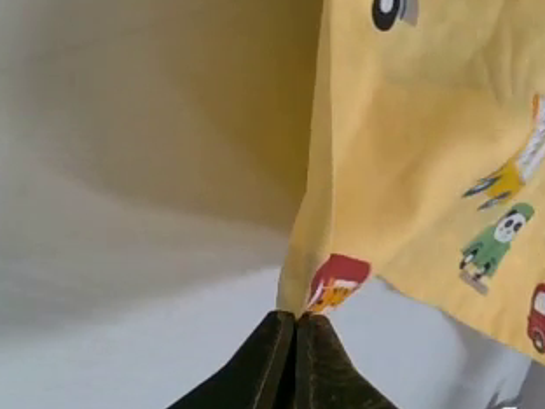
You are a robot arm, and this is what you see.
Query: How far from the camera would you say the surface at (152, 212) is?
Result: 8.1 in
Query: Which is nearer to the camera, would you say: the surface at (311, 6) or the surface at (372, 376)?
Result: the surface at (311, 6)
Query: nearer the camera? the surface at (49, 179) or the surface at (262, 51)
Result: the surface at (49, 179)
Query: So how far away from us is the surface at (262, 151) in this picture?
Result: 9.4 in
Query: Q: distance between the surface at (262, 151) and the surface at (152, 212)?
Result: 2.0 in
